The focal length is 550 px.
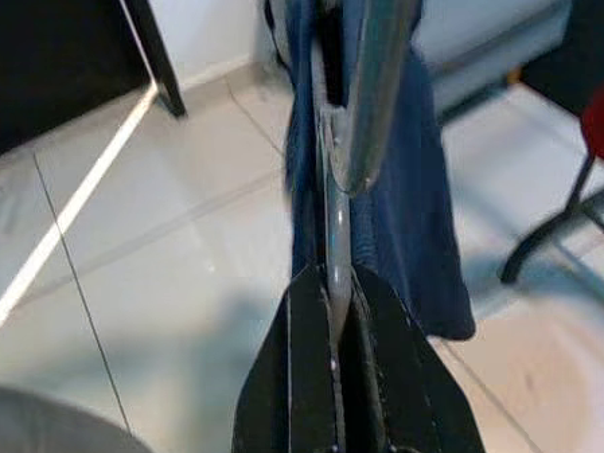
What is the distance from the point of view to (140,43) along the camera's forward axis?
133.6cm

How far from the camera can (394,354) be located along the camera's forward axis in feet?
0.25

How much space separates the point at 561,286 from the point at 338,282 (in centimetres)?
104.0

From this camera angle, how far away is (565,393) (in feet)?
2.93

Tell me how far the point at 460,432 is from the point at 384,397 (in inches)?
0.39

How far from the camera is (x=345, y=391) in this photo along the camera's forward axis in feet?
0.26

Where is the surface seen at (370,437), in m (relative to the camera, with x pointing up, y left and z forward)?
(-0.026, -0.009, 0.069)

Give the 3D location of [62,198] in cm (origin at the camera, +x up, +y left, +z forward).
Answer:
(6.9, 57.0, 129.0)

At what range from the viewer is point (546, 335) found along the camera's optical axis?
95.5 cm

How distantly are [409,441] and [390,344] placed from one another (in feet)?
0.05

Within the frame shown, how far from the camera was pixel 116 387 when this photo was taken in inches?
38.62

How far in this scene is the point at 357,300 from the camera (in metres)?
0.09

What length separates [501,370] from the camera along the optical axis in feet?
3.05

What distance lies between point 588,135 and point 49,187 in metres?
1.18

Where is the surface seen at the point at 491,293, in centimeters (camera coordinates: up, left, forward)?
(-12.2, -34.9, 101.7)

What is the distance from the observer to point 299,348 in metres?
0.08
